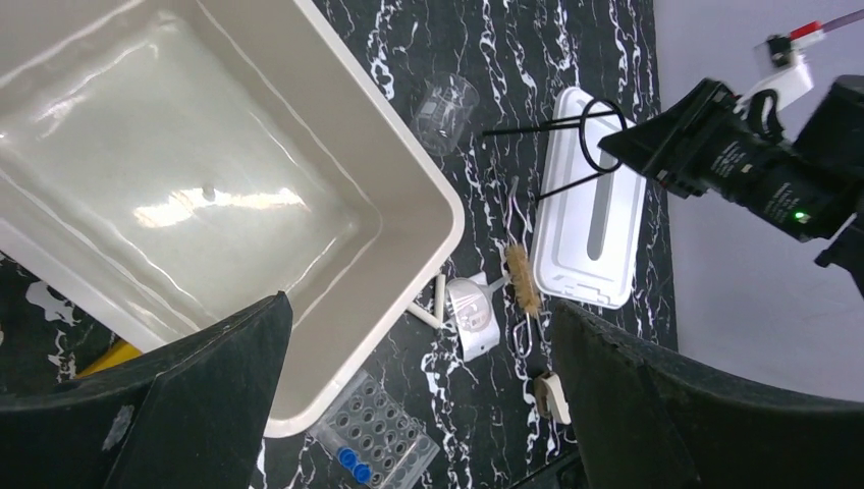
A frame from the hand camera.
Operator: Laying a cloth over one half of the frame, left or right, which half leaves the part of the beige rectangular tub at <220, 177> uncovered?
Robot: right
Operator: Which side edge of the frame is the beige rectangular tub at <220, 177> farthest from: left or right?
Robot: right
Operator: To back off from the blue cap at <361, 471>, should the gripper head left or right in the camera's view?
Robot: right
